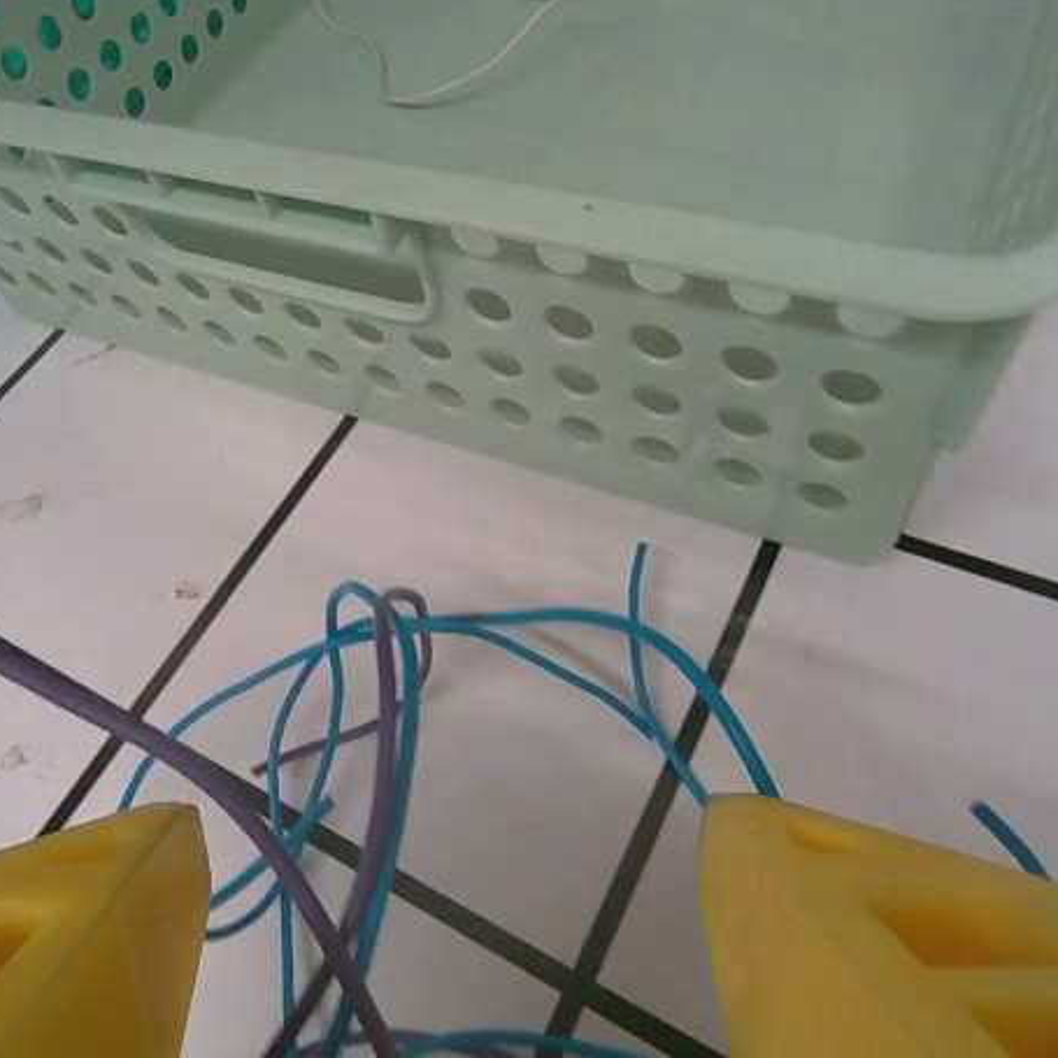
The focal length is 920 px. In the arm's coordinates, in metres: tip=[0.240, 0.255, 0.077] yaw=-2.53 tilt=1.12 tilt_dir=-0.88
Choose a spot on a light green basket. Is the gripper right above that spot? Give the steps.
Light green basket: pixel (719, 261)
Spot straight below the gripper: (530, 978)
Error right in the picture ≈ 0.038 m
Error up in the picture ≈ 0.063 m
Picture right, in the arm's axes = (cos(yaw), sin(yaw)) = (cos(-2.53), sin(-2.53)) = (-0.819, -0.574)
Picture up, in the arm's axes = (-sin(yaw), cos(yaw)) = (0.574, -0.819)
Move = error right × picture right + error up × picture up = 0.038 × (-0.819, -0.574) + 0.063 × (0.574, -0.819) = (0.005, -0.073) m
New position = tip + move = (0.240, 0.255) + (0.005, -0.073) = (0.245, 0.182) m
Length of the move = √(0.005² + (-0.073)²) = 0.073 m
Lined up (within 0.02 m)? 0.073 ≥ 0.02, so no
